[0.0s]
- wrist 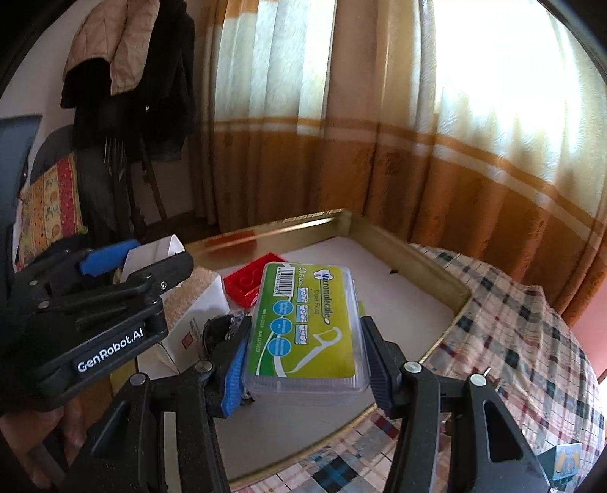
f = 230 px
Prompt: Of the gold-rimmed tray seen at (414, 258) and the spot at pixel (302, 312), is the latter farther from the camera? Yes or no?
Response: no

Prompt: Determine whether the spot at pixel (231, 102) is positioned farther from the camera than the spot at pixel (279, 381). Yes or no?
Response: yes

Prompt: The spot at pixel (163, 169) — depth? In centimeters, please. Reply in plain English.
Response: The depth of the spot at pixel (163, 169) is 123.9 cm.

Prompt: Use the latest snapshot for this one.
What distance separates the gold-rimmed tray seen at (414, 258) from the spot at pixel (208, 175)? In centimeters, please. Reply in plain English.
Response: Measured in 3D, the distance from the gold-rimmed tray seen at (414, 258) to the spot at pixel (208, 175) is 140.7 cm.

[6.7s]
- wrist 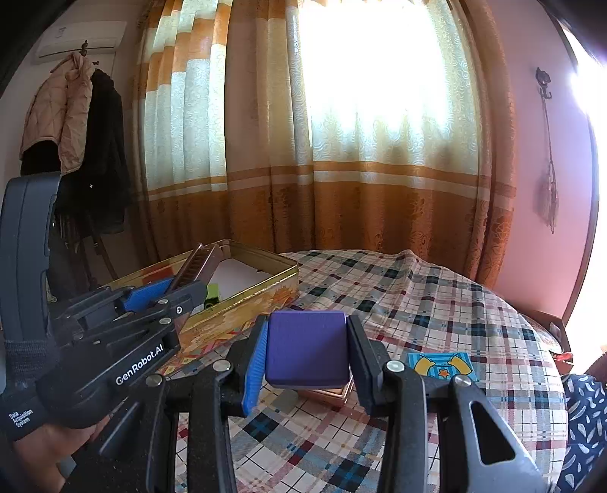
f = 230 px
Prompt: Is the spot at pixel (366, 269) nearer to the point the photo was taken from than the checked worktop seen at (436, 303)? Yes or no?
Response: no

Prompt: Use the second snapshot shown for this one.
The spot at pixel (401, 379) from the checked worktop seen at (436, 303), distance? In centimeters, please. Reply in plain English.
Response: Going straight from the spot at pixel (401, 379) to the checked worktop seen at (436, 303) covers 27.9 cm.

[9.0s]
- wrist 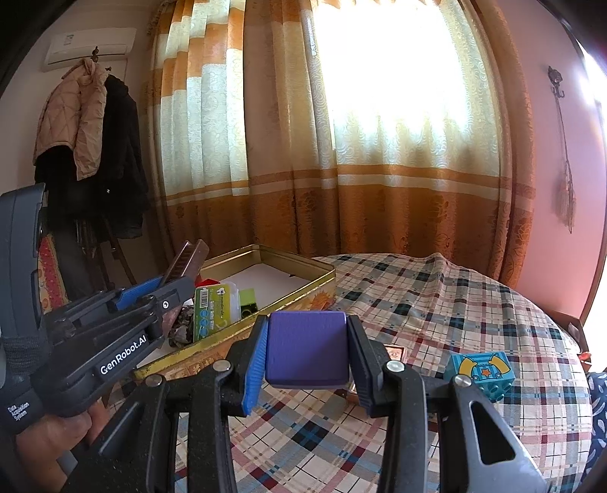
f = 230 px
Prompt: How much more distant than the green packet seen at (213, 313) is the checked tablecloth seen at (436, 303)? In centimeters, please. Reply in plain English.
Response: The distance from the camera to the checked tablecloth seen at (436, 303) exceeds that to the green packet seen at (213, 313) by 6.8 cm.

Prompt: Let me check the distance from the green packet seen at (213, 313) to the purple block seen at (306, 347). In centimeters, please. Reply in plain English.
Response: Measured in 3D, the distance from the green packet seen at (213, 313) to the purple block seen at (306, 347) is 16.3 cm.

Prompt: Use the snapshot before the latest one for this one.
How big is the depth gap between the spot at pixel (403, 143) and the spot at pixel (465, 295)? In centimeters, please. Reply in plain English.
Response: Subtracting the depth of the spot at pixel (465, 295) from that of the spot at pixel (403, 143) gives 28.4 cm.

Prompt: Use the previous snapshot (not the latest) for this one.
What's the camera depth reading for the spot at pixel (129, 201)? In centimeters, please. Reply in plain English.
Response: The spot at pixel (129, 201) appears at a camera distance of 99.6 cm.

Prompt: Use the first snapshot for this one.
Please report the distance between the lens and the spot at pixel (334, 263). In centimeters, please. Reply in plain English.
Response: The spot at pixel (334, 263) has a depth from the camera of 27.4 cm.

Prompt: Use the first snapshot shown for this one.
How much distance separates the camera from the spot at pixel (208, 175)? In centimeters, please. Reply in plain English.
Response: Seen from the camera, the spot at pixel (208, 175) lies at a depth of 131.0 cm.

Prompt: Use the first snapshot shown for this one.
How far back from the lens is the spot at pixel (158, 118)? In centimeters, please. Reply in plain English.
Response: The spot at pixel (158, 118) has a depth from the camera of 75.1 cm.

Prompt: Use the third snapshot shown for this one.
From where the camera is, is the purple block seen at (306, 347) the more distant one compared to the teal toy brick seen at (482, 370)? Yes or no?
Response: no

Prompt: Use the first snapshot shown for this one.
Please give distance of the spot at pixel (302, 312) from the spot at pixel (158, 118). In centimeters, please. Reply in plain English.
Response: distance from the spot at pixel (302, 312) to the spot at pixel (158, 118) is roughly 114.7 cm

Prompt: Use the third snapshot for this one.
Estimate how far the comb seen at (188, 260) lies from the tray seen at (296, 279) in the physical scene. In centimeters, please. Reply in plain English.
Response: Straight-line distance, the tray seen at (296, 279) to the comb seen at (188, 260): 22.3 cm.

